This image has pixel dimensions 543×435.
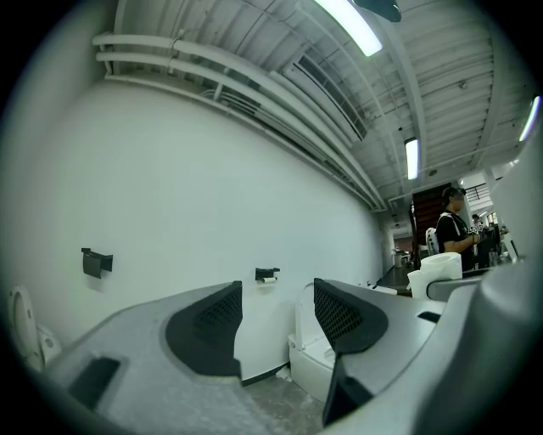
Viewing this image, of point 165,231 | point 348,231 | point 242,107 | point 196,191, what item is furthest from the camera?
point 348,231

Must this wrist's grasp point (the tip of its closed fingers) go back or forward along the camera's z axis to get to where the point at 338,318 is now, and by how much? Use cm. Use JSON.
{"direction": "back", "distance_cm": 5.2}

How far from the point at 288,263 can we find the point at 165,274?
3.213ft

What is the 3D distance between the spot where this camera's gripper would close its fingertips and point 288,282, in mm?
1164

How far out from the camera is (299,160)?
166.3 cm

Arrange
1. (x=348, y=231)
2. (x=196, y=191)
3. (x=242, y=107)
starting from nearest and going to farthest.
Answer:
(x=196, y=191) < (x=242, y=107) < (x=348, y=231)

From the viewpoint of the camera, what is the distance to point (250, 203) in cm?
107.1

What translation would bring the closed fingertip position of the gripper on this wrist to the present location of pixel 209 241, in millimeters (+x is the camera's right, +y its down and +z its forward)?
(-452, 117, 699)

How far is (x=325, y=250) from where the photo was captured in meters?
1.564

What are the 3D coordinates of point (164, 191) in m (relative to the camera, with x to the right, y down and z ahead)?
(-0.738, -0.168, 0.695)

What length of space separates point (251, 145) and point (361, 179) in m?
2.138

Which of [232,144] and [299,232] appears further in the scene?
[299,232]

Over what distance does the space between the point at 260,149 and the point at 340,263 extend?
1.898m

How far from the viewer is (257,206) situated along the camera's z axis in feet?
3.630

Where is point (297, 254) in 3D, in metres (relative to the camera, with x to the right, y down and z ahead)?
(0.232, 0.383, 1.259)

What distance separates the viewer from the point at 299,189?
59.51 inches

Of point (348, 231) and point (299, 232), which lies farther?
point (348, 231)

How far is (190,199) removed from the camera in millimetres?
794

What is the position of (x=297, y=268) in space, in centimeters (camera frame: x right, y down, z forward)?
(22.9, 52.3, 121.8)

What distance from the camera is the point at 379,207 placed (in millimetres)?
3321

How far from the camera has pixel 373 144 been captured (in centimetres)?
162.5

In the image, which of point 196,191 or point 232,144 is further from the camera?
point 232,144

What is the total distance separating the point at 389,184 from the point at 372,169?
3.119ft

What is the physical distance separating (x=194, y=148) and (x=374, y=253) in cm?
447.3

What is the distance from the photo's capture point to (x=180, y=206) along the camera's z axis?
74.6 cm

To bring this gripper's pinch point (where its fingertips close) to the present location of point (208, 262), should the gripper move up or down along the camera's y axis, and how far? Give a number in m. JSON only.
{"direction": "down", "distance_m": 0.248}

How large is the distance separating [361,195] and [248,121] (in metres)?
2.779
